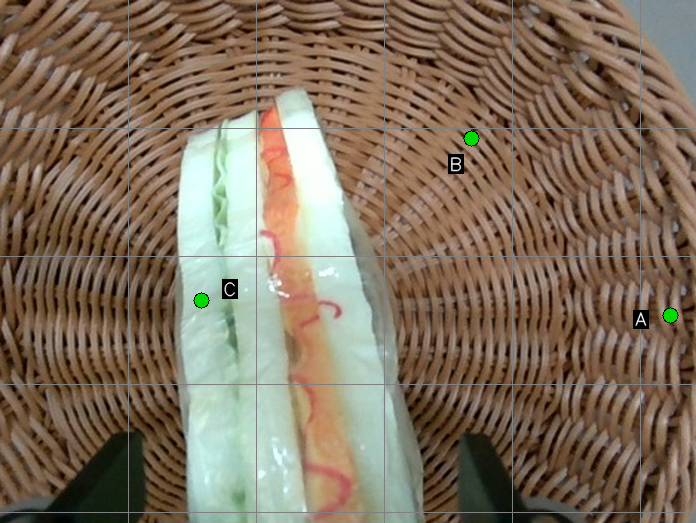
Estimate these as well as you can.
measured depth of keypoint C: 15.1 cm
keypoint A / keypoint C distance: 15.1 cm
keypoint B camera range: 21.7 cm
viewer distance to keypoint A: 19.1 cm
